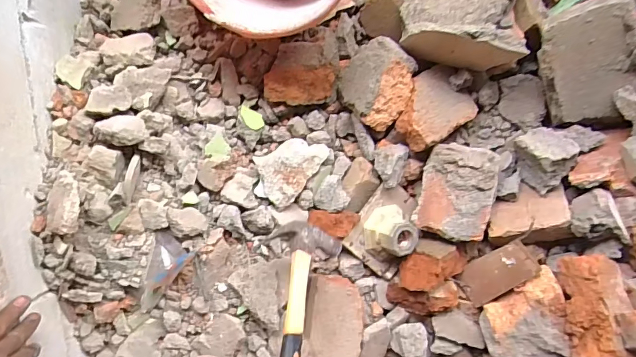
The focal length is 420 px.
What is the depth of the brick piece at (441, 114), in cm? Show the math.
Edge pixels: (405, 141), (471, 97)
Real size ≈ 12.2 cm
Size in pixels = √((471 − 405)² + (141 − 97)²) = 79 px
Depth = focal length × real size / size in pixels = 420 × 12.2 / 79 = 64.9 cm
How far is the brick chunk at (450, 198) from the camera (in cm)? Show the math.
Edge pixels: (474, 147), (451, 241)
Real size ≈ 14.7 cm
Size in pixels = √((474 − 451)² + (241 − 147)²) = 97 px
Depth = focal length × real size / size in pixels = 420 × 14.7 / 97 = 63.6 cm
